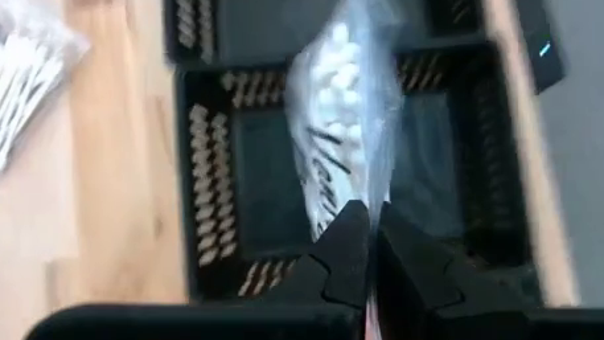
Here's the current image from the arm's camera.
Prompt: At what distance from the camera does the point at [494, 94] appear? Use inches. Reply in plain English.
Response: It's roughly 7.8 inches from the lens.

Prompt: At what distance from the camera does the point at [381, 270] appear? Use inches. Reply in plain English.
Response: It's roughly 3.4 inches from the lens.

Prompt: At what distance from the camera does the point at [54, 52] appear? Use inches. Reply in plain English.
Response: It's roughly 10.3 inches from the lens.

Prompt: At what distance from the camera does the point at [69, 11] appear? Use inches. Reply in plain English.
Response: It's roughly 10.5 inches from the lens.

